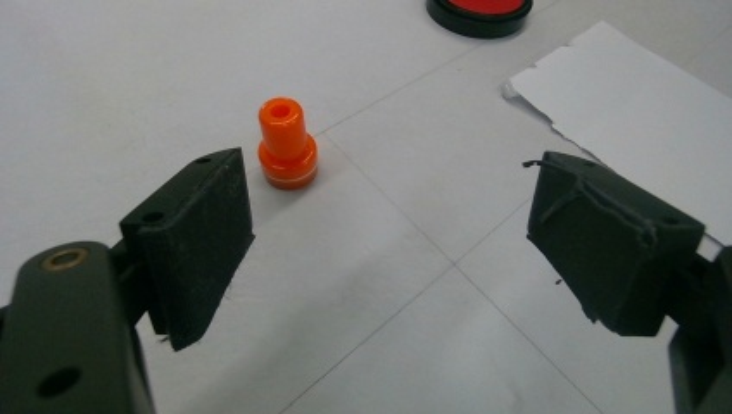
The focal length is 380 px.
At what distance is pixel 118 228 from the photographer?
15.3 centimetres

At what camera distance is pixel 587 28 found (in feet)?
0.813

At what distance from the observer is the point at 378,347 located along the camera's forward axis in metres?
0.134

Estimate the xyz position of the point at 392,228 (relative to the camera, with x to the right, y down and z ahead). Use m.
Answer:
(0.011, 0.009, 0.160)

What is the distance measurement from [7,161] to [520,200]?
23.3 cm

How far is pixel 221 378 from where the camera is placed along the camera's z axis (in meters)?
0.125

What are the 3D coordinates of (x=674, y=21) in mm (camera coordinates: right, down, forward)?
(212, -128, 257)

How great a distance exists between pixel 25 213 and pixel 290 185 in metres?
0.110

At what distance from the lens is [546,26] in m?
0.246

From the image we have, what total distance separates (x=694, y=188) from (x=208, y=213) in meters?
0.219

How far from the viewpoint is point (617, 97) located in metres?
0.212

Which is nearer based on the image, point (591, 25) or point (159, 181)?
point (159, 181)

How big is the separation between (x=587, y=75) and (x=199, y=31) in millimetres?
232

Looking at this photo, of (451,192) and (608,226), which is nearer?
(608,226)

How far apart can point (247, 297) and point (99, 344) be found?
0.094 m

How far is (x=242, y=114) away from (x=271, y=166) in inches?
2.01

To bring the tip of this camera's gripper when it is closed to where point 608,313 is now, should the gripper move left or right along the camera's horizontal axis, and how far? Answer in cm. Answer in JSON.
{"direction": "right", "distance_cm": 4.5}

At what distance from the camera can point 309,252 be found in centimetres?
15.2

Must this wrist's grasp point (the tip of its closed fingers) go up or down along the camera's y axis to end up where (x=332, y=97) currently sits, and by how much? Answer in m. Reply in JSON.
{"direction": "up", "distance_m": 0.054}

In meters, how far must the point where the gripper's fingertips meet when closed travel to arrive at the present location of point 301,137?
0.060

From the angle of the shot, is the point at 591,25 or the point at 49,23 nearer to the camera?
the point at 49,23

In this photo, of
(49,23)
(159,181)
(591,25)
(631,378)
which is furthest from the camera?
(591,25)

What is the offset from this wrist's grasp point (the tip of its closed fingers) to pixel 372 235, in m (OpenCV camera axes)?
(-0.002, 0.017, 0.050)

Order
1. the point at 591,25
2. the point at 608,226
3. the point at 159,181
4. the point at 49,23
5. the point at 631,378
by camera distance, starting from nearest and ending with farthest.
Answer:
the point at 608,226 → the point at 631,378 → the point at 159,181 → the point at 49,23 → the point at 591,25

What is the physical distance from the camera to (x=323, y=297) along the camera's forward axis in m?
0.143

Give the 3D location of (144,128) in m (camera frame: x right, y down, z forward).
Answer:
(-0.109, -0.039, 0.183)

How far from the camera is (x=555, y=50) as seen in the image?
23.3 centimetres
